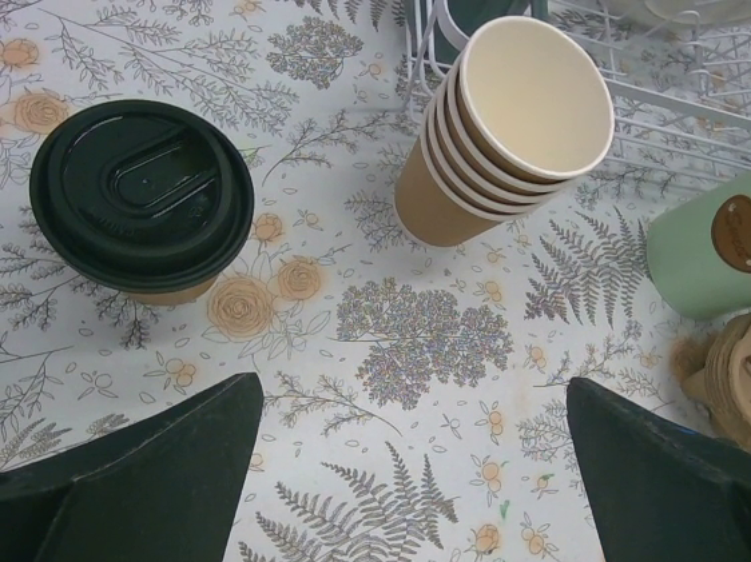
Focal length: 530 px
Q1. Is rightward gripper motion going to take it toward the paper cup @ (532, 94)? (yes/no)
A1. Yes.

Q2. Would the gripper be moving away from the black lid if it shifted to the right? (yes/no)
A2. Yes.

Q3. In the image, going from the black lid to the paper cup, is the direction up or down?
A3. up

